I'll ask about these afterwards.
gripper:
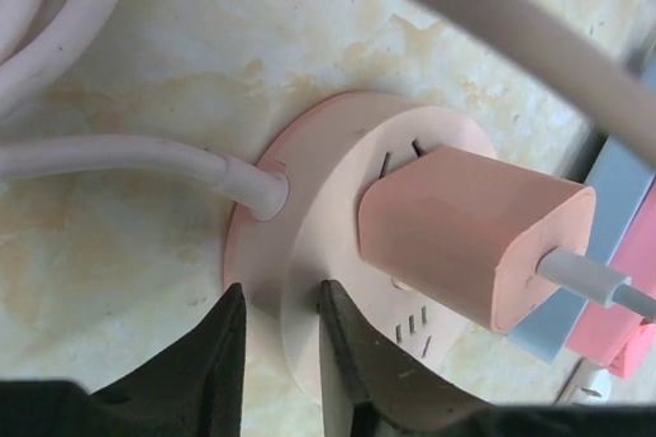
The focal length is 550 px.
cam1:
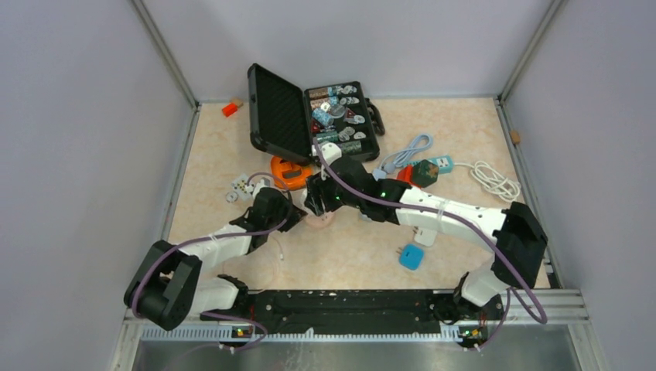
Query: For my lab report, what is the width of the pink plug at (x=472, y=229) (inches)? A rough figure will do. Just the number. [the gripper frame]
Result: 2
